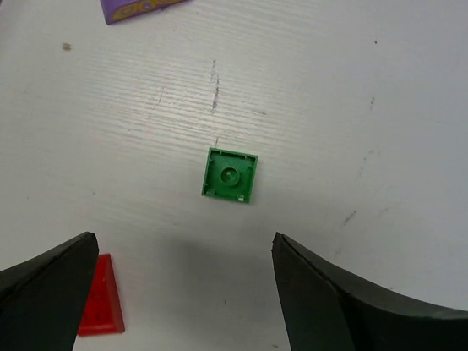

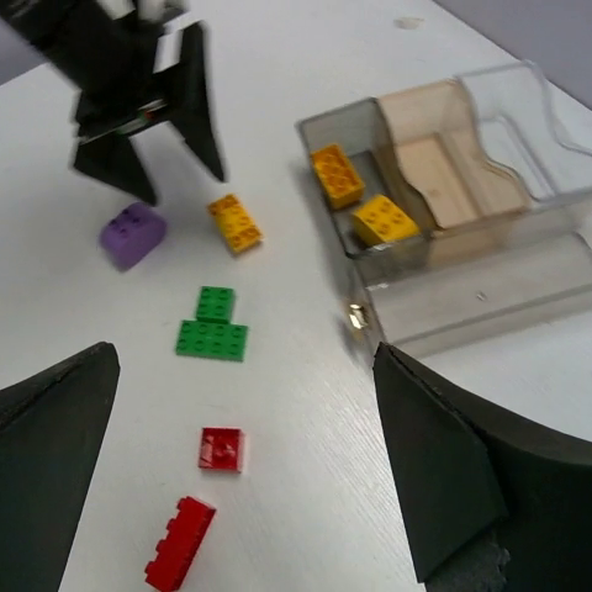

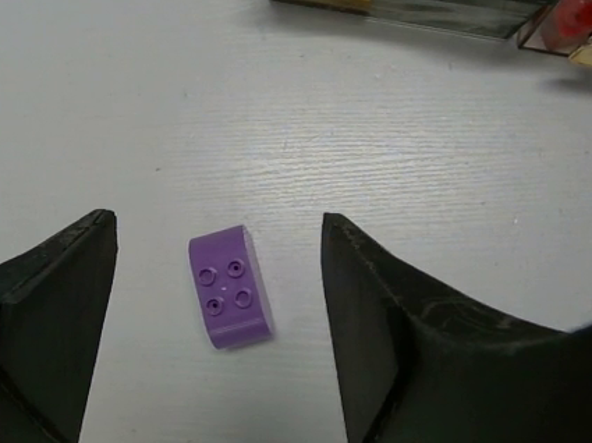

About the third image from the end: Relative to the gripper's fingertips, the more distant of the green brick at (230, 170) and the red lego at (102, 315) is the red lego.
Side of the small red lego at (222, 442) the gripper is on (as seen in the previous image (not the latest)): right
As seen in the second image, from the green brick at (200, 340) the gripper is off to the right.
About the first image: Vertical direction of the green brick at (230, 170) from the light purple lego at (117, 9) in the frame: down
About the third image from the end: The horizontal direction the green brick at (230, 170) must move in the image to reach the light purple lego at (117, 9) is left.
